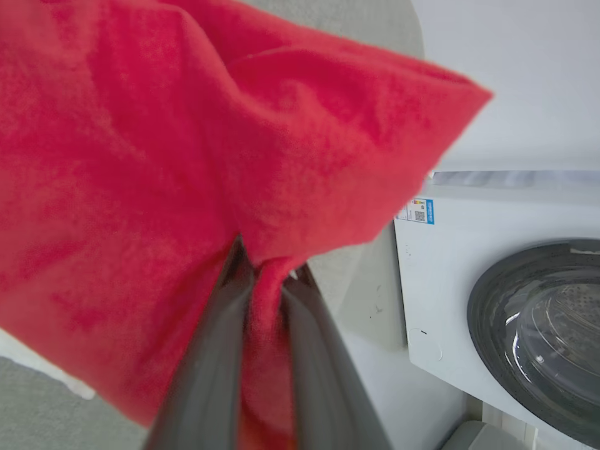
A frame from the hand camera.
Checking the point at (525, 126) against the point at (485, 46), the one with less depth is the point at (485, 46).
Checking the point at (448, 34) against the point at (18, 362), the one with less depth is the point at (18, 362).
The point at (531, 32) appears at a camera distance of 459 mm.
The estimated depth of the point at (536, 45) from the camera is 474 mm.
